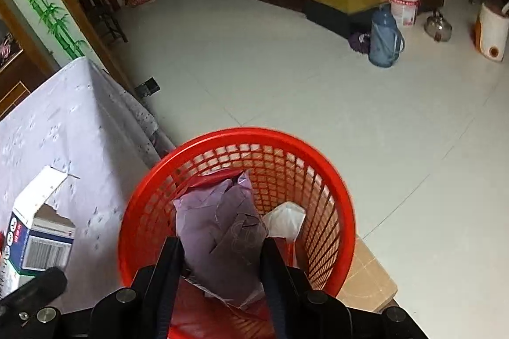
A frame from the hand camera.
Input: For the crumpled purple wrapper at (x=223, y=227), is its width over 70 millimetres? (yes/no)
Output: no
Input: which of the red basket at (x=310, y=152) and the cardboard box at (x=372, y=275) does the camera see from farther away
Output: the cardboard box
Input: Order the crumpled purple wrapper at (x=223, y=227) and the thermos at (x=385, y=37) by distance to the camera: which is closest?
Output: the crumpled purple wrapper
